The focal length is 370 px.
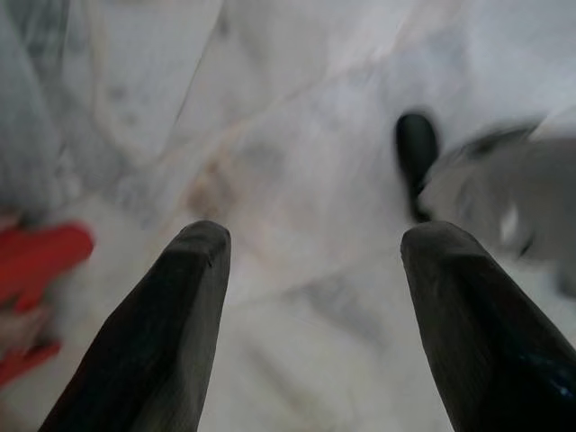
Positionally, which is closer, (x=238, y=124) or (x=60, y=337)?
(x=238, y=124)

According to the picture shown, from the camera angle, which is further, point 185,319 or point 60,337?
point 60,337

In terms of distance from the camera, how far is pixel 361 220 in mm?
603

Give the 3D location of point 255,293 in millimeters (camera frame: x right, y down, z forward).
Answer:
(-64, 142, 663)

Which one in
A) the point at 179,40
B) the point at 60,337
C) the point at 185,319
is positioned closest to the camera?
the point at 185,319

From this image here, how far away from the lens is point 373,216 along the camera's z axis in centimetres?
59.9

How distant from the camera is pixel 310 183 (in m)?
0.604

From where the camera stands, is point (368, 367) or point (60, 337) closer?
point (368, 367)

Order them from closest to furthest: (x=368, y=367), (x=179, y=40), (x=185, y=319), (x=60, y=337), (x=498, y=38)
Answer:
(x=185, y=319) → (x=498, y=38) → (x=179, y=40) → (x=368, y=367) → (x=60, y=337)

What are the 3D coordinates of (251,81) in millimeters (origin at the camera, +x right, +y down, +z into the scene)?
(-62, -215, 583)

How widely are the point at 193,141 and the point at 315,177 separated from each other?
0.216m

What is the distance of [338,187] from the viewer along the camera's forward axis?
59.8 centimetres

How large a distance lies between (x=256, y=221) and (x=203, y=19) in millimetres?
336

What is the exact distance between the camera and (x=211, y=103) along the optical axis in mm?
601

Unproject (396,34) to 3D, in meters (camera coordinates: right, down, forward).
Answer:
(0.157, -0.268, 0.536)

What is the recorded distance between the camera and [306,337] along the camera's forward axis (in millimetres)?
666

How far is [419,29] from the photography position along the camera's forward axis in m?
0.529

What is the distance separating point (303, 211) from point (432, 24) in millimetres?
339

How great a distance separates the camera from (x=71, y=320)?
0.811 m

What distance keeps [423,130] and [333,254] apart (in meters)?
0.244

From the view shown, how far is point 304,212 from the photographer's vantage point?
2.022 feet

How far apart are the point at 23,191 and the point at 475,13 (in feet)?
2.797
